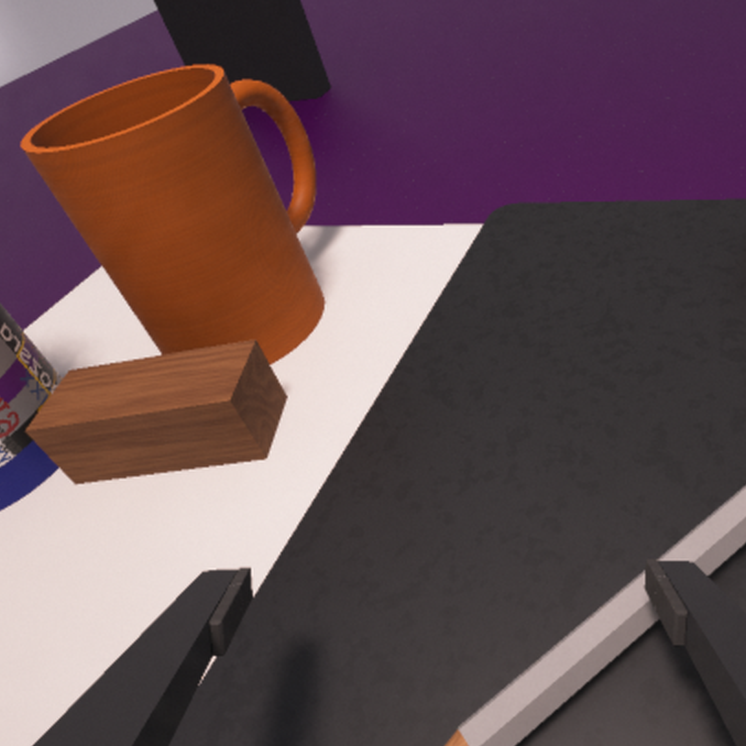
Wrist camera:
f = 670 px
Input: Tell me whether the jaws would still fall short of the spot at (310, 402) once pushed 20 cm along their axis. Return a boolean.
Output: False
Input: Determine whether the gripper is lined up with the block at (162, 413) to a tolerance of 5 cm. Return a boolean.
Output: False
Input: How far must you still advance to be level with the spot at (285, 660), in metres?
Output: 0.020 m.
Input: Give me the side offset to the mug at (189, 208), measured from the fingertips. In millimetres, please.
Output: Left by 83 mm.
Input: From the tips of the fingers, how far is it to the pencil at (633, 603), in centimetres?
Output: 4.0 cm.
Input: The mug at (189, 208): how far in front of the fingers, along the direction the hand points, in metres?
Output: 0.096 m.
